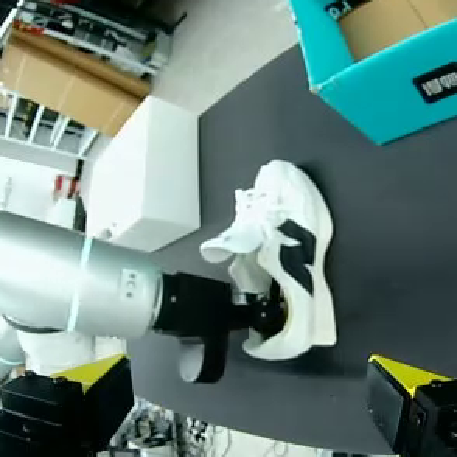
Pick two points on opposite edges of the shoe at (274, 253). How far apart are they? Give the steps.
True size: about 23.3 cm
Edges: (246, 190), (315, 344)
Size in the image = sqrt((315 - 246)^2 + (344 - 190)^2) = 169 px
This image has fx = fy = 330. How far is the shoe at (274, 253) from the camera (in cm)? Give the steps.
Depth = focal length * true size / size in the image = 330 * 23.3 / 169 = 45.5 cm
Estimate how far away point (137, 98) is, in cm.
331.5
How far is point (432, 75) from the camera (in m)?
0.27
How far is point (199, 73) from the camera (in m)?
2.53
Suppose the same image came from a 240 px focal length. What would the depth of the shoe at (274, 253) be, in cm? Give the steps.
Depth = focal length * true size / size in the image = 240 * 23.3 / 169 = 33.1 cm
